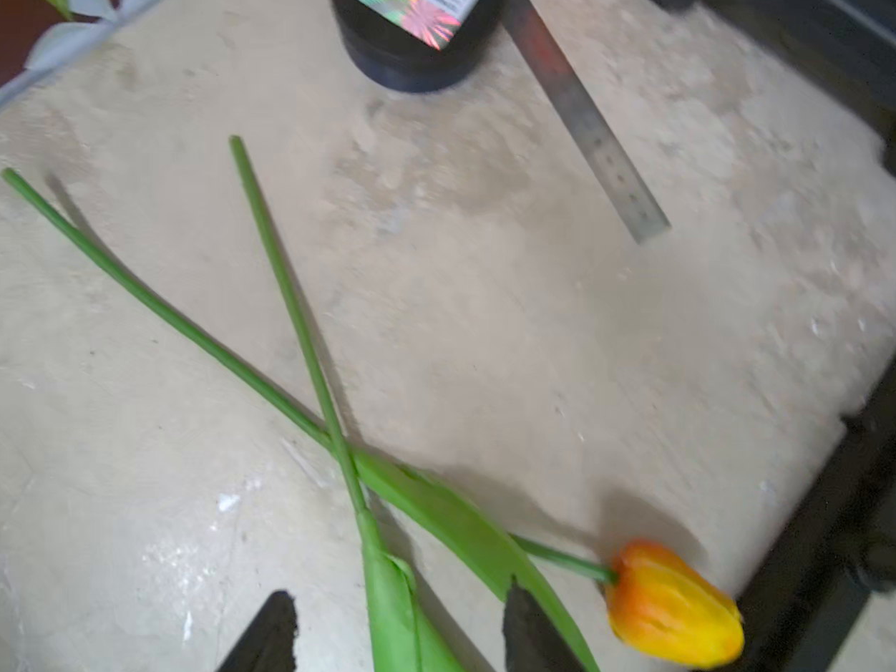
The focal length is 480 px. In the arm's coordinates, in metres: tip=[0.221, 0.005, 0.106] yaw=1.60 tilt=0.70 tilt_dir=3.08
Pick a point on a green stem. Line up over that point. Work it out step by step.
Green stem: pixel (575, 566)
Going straight down, the gripper lands at: (389, 547)
Offset right in the picture ≈ 0.074 m
Offset up in the picture ≈ -0.008 m
Picture right, in the arm's axes = (cos(yaw), sin(yaw)) = (cos(1.60), sin(1.60)) = (-0.029, 1.000)
Picture up, in the arm's axes = (-sin(yaw), cos(yaw)) = (-1.000, -0.029)
Move = offset right · picture right + offset up · picture up = 0.074 · (-0.029, 1.000) + (-0.008) · (-1.000, -0.029) = (0.006, 0.074) m
Goal = tip + move = (0.221, 0.005) + (0.006, 0.074) = (0.227, 0.079) m
Length of the move = √(0.006² + 0.074²) = 0.074 m
Lined up already (within 0.02 m)? 0.074 ≥ 0.02, so no
